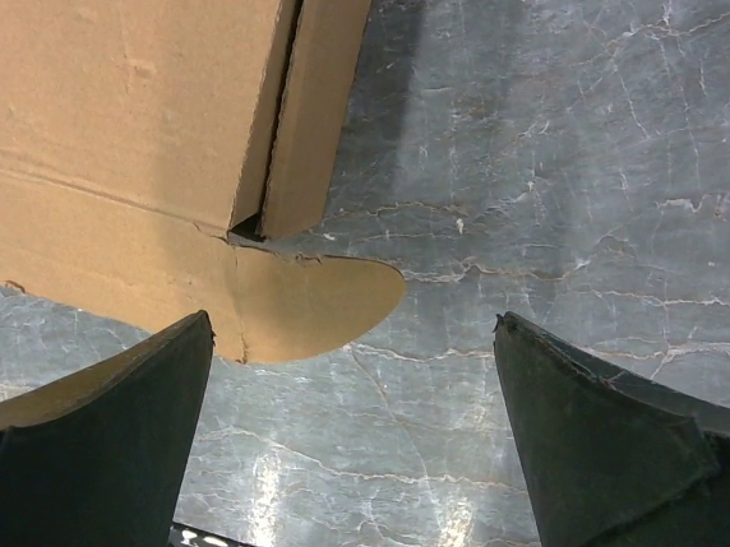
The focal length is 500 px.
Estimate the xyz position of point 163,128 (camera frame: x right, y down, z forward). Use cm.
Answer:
(-5.9, -4.3, 14.4)

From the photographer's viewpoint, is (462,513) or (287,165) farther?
(462,513)

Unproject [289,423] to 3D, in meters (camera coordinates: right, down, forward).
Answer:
(-0.040, 0.079, 0.260)

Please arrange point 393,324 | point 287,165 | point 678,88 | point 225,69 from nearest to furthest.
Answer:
point 225,69
point 287,165
point 678,88
point 393,324

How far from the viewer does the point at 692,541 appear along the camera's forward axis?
68 millimetres

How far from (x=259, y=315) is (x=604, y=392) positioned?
0.352 feet

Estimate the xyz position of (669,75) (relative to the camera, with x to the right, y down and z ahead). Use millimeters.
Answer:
(116, -75, 189)

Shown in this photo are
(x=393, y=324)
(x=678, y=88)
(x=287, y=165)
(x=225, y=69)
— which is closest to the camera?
(x=225, y=69)

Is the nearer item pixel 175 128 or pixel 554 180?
pixel 175 128

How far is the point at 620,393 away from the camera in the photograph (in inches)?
3.47

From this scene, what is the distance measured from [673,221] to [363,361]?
14.7 cm

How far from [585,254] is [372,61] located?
0.397 feet

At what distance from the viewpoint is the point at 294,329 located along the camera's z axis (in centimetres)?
16.7

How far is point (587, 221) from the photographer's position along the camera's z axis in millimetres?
207

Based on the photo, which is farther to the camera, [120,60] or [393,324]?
[393,324]

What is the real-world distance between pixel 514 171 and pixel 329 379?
0.13 metres

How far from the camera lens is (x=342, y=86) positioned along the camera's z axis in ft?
0.66

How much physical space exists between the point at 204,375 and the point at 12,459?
0.08 metres

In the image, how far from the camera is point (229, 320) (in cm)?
16.7

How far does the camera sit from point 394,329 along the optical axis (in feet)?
0.77

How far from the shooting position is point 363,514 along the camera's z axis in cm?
26.4

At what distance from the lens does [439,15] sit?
199mm

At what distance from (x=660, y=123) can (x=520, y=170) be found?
5.5cm
